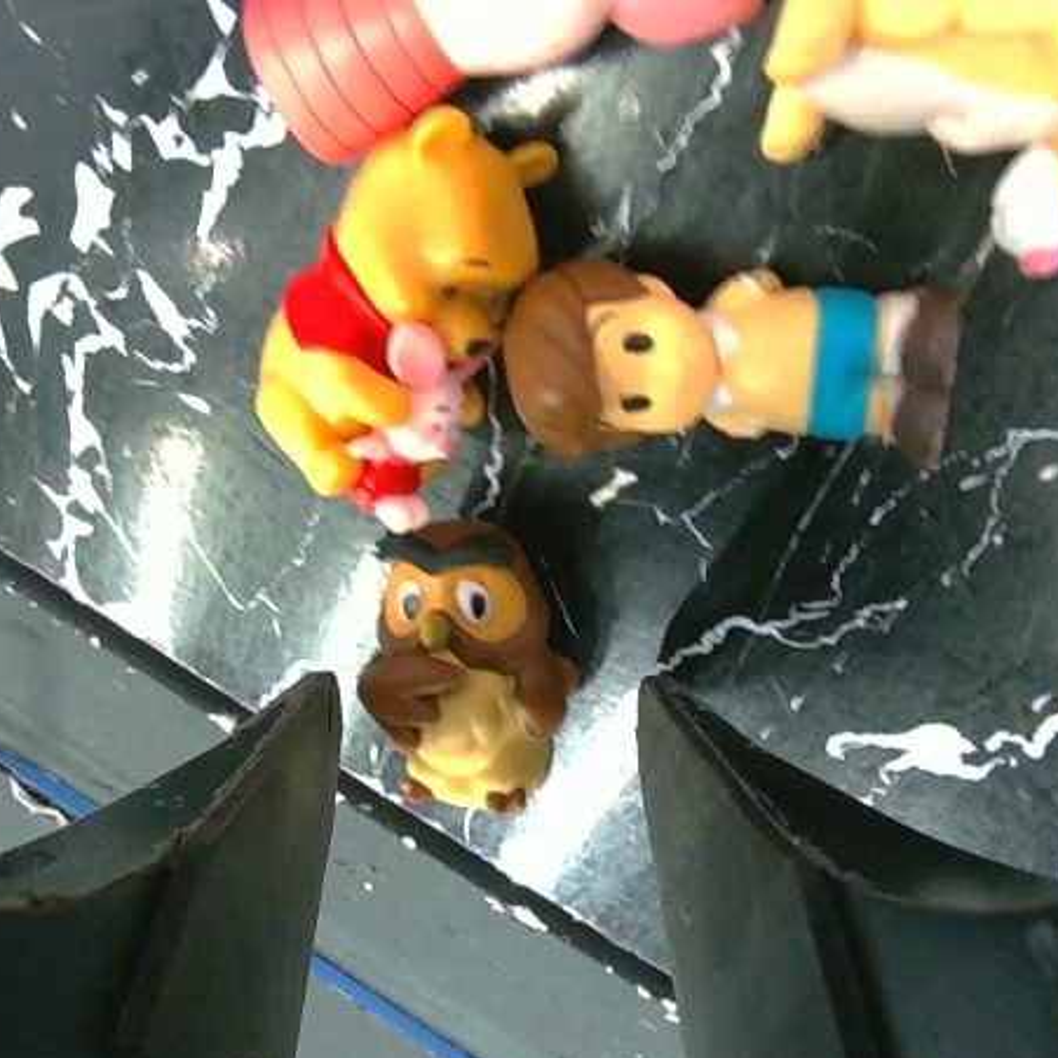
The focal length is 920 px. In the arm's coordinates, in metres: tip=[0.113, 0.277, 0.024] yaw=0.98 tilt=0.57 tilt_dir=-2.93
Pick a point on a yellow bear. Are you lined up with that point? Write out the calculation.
Yellow bear: pixel (432, 245)
Spot straight below the gripper: (486, 692)
Error right in the picture ≈ -0.001 m
Error up in the picture ≈ 0.072 m
Picture right, in the arm's axes = (cos(yaw), sin(yaw)) = (cos(0.98), sin(0.98)) = (0.557, 0.830)
Picture up, in the arm's axes = (-sin(yaw), cos(yaw)) = (-0.830, 0.557)
Move = error right · picture right + error up · picture up = -0.001 · (0.557, 0.830) + 0.072 · (-0.830, 0.557) = (-0.060, 0.039) m
New position = tip + move = (0.113, 0.277) + (-0.060, 0.039) = (0.053, 0.316) m
Length of the move = √((-0.060)² + 0.039²) = 0.072 m
Lined up (within 0.02 m)? 0.072 ≥ 0.02, so no
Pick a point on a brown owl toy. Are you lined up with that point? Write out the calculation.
Brown owl toy: pixel (470, 686)
Spot straight below the gripper: (486, 692)
Error right in the picture ≈ 0.003 m
Error up in the picture ≈ 0.010 m
Picture right, in the arm's axes = (cos(yaw), sin(yaw)) = (cos(0.98), sin(0.98)) = (0.557, 0.830)
Picture up, in the arm's axes = (-sin(yaw), cos(yaw)) = (-0.830, 0.557)
Move = error right · picture right + error up · picture up = 0.003 · (0.557, 0.830) + 0.010 · (-0.830, 0.557) = (-0.007, 0.008) m
New position = tip + move = (0.113, 0.277) + (-0.007, 0.008) = (0.106, 0.285) m
Length of the move = √((-0.007)² + 0.008²) = 0.011 m
Lined up (within 0.02 m)? 0.011 < 0.02, so yes
